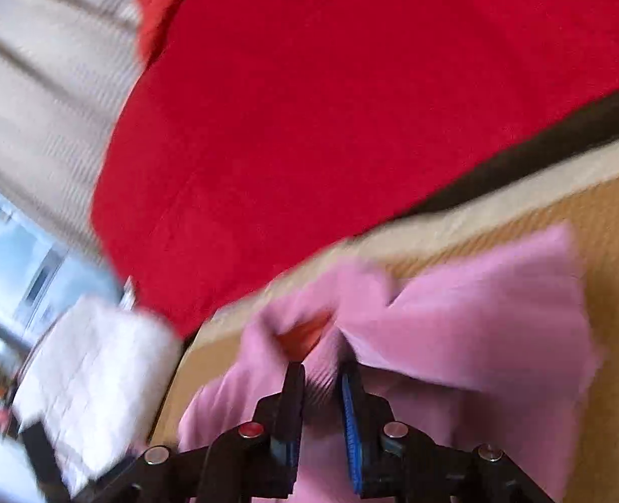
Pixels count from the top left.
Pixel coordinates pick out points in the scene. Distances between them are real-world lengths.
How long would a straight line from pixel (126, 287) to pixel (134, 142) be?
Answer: About 44.8 centimeters.
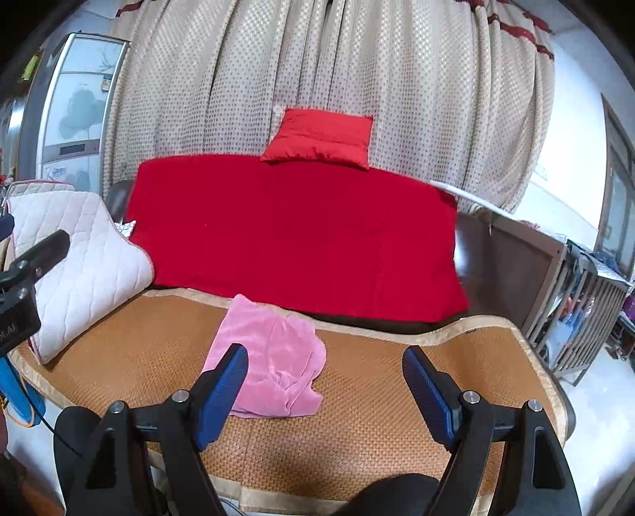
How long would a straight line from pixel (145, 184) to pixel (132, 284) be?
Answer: About 54.8 centimeters.
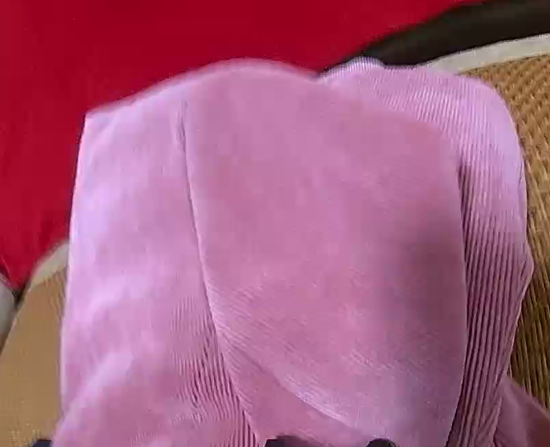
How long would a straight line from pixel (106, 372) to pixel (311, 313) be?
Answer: About 8.5 centimeters.
